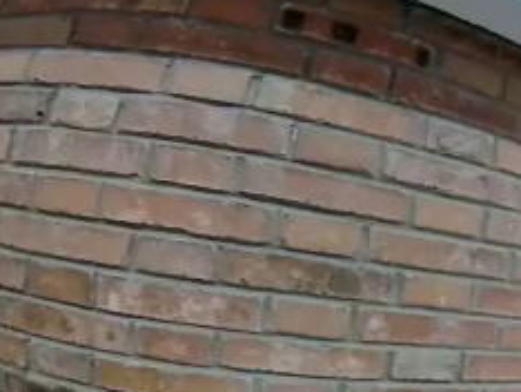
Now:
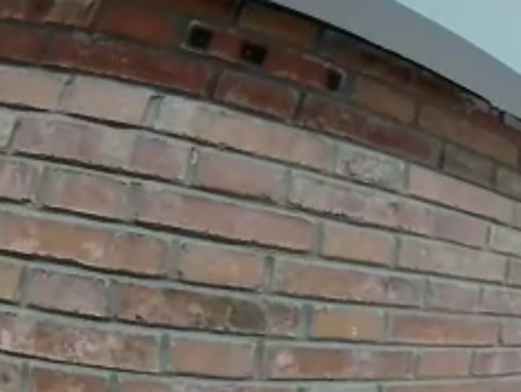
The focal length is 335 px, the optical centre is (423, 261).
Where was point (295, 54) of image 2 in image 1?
[384, 32]
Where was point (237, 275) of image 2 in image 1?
[335, 243]
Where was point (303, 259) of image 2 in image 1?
[397, 229]
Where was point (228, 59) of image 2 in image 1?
[320, 38]
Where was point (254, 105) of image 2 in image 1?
[349, 83]
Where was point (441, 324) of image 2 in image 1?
out of view
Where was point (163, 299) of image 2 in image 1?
[267, 264]
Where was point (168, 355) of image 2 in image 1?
[269, 316]
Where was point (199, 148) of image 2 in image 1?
[298, 124]
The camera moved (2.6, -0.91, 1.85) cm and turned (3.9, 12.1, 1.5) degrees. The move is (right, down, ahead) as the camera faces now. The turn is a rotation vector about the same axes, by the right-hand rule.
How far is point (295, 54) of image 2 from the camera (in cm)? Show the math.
Same point in image 1: (384, 32)
Lens distortion: too large to triangulate
Depth by eye ≈ 42.3 cm
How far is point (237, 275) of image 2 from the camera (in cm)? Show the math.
Same point in image 1: (335, 243)
Lens distortion: too large to triangulate
Depth by eye ≈ 40.0 cm
